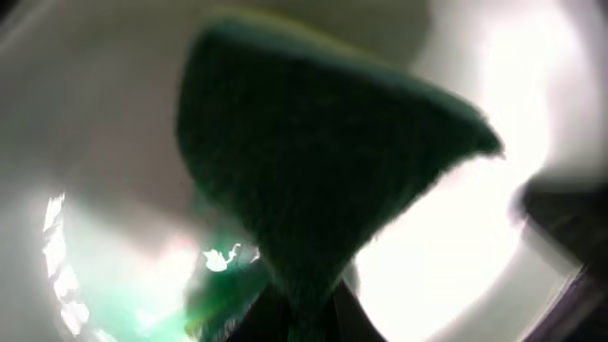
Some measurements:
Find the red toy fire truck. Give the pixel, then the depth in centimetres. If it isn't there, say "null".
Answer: null
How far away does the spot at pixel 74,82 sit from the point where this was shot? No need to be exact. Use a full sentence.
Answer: The estimated depth of the spot at pixel 74,82 from the camera is 7 cm.
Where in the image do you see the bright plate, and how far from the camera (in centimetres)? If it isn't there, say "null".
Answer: 475,248, 13 cm
